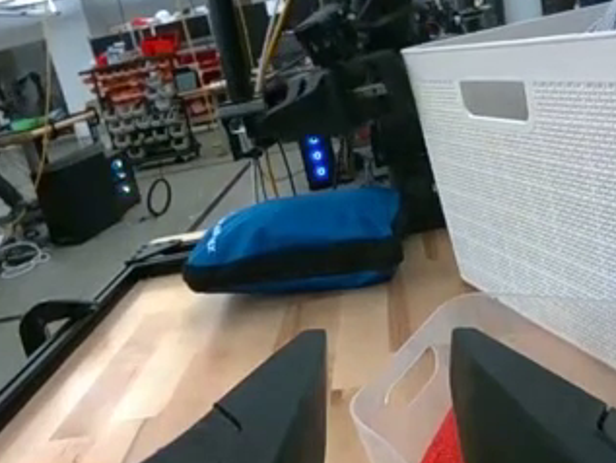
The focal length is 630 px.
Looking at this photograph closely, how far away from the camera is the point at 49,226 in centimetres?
472.9

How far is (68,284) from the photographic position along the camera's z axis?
3798 millimetres

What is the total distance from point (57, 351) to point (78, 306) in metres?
0.077

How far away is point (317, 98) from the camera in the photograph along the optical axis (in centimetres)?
61.1

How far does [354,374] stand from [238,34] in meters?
0.887

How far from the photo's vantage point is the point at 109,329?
2.232 ft

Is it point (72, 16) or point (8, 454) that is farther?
point (72, 16)

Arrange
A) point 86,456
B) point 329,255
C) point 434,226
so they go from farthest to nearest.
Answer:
1. point 434,226
2. point 329,255
3. point 86,456

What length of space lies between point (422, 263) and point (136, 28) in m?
5.472

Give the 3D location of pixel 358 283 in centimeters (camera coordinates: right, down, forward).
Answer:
(5.2, 5.2, 63.5)

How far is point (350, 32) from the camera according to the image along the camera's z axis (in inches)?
24.28

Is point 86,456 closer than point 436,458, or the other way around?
point 436,458

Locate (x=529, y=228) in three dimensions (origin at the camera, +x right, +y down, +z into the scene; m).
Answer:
(0.155, -0.002, 0.433)

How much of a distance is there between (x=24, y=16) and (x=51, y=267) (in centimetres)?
255.3

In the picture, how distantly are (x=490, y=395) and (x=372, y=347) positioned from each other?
1.449 ft

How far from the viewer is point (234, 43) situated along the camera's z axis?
120.8 cm

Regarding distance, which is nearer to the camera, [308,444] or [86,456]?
[308,444]

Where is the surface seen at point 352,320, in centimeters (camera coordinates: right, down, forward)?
(4.2, 8.1, 57.3)

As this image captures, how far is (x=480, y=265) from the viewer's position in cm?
52.7

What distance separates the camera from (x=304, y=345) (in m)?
0.098

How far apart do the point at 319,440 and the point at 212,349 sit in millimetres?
505

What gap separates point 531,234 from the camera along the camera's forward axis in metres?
0.432

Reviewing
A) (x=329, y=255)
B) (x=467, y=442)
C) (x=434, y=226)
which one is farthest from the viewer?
(x=434, y=226)
